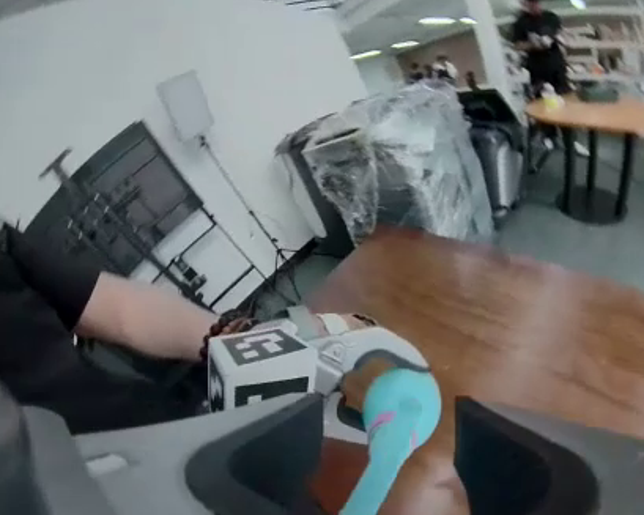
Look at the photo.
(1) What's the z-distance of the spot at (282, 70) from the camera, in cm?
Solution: 181.1 centimetres
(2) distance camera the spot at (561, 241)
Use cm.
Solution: 101.1 centimetres
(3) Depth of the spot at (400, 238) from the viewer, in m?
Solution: 0.637 metres
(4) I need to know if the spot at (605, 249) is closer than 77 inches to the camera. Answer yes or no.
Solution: yes
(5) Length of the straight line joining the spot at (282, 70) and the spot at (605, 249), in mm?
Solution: 2731 millimetres
